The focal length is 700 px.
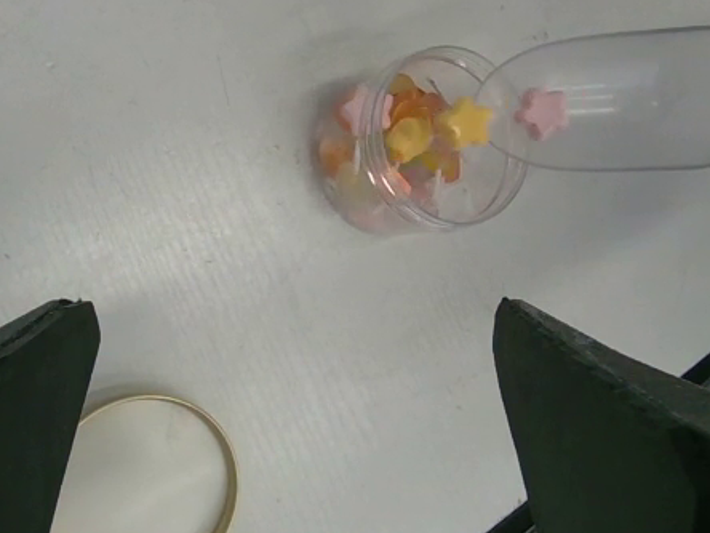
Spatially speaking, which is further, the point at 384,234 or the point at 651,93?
the point at 384,234

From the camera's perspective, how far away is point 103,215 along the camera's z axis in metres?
0.288

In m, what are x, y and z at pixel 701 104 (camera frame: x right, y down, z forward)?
(0.136, -0.064, 0.282)

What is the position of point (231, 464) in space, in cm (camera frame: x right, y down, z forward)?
(-5.5, 8.7, 30.7)

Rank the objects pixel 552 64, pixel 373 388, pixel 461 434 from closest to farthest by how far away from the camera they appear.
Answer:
pixel 552 64 → pixel 373 388 → pixel 461 434

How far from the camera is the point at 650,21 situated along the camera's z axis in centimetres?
45.6

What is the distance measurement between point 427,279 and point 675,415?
11.06 inches

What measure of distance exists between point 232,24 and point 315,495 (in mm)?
225

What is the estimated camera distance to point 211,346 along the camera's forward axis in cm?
31.0

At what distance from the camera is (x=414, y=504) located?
361 mm

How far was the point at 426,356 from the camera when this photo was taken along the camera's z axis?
366 millimetres

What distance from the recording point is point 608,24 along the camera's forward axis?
438mm

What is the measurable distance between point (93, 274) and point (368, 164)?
0.418 ft

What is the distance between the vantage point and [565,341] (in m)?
0.116

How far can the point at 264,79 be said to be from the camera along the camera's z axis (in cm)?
32.5

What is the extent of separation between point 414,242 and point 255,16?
0.138 meters

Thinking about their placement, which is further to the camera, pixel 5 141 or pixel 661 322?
pixel 661 322

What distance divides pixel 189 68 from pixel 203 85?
0.010 m

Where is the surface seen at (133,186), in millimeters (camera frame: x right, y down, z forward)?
(-97, -35, 294)

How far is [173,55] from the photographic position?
30.3 cm

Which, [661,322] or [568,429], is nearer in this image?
[568,429]

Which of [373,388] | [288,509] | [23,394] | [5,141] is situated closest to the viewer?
[23,394]
